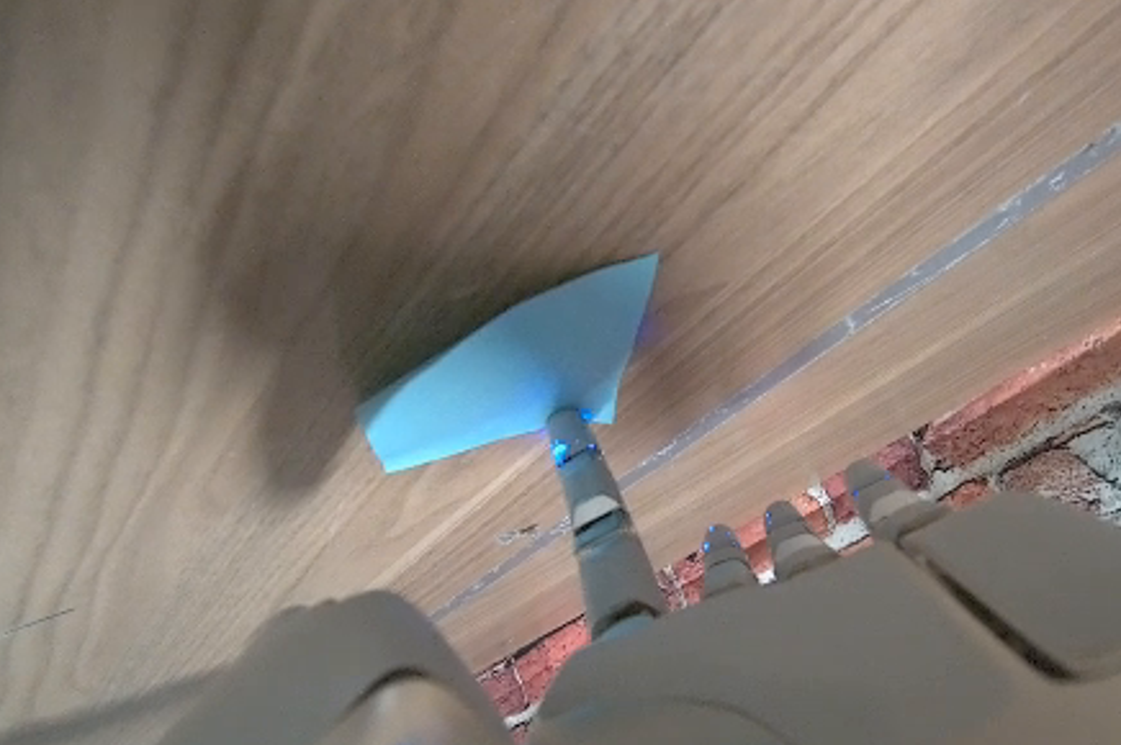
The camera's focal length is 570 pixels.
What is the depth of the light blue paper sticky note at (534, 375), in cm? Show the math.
Physical span ~ 7.9 cm
Edges: (370, 446), (635, 332)
Span in pixels = sqrt((635 - 370)**2 + (446 - 332)**2) = 288 px
Distance from the camera = focal length * physical span / span in pixels = 570 * 7.9 / 288 = 15.6 cm
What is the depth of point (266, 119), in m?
0.08
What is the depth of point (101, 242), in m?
0.09
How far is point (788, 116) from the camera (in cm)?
11.7
